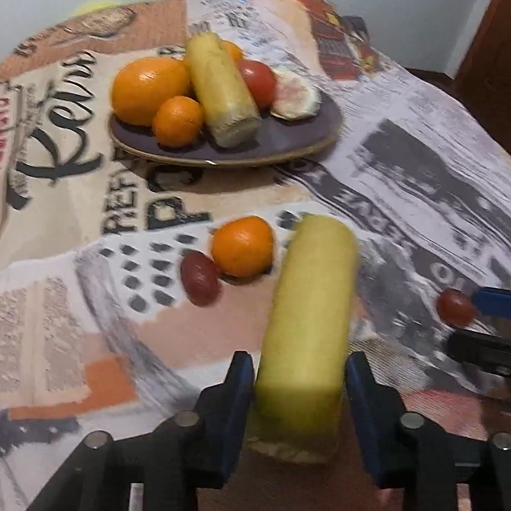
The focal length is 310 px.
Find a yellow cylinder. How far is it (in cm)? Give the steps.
Location: (309, 330)
Edges: (265, 331), (348, 347)
Size in pixels = sqrt((348 - 265)**2 + (347 - 331)**2) = 85 px
Actual size ~ 3.4 cm
Distance from the camera = focal length * actual size / size in pixels = 310 * 3.4 / 85 = 12.4 cm
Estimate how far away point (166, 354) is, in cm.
13.4
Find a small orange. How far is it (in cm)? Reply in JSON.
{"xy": [243, 253], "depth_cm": 14.7}
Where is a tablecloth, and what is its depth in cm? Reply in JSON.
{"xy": [47, 309], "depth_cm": 13.2}
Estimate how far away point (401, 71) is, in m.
0.354
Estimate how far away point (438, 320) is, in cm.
17.4
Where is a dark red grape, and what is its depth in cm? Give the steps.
Location: (200, 277)
Edges: (188, 250), (211, 305)
Size in pixels = sqrt((211 - 188)**2 + (305 - 250)**2) = 60 px
Actual size ~ 3.0 cm
Distance from the camera = focal length * actual size / size in pixels = 310 * 3.0 / 60 = 15.5 cm
